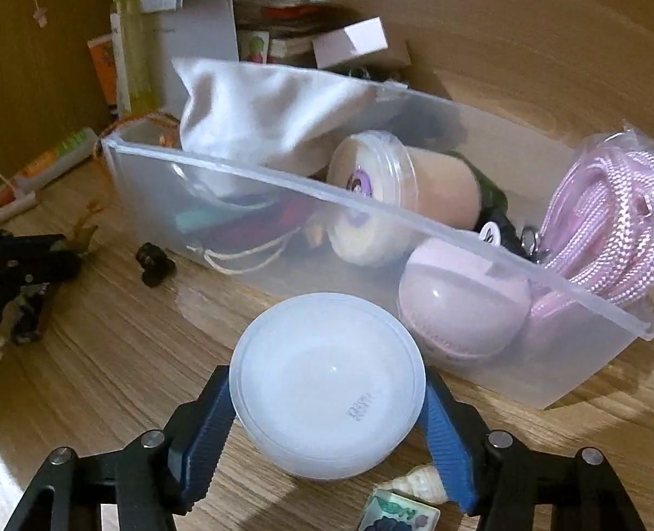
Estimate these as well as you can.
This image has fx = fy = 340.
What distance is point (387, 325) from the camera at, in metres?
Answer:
0.110 metres from the camera.
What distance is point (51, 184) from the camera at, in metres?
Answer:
0.265 metres from the camera.
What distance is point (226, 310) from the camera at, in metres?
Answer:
0.162 metres from the camera.
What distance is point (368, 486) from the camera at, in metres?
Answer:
0.105 metres from the camera.
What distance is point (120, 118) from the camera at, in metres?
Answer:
0.346 metres from the camera.
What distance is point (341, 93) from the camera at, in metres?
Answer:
0.150 metres from the camera.
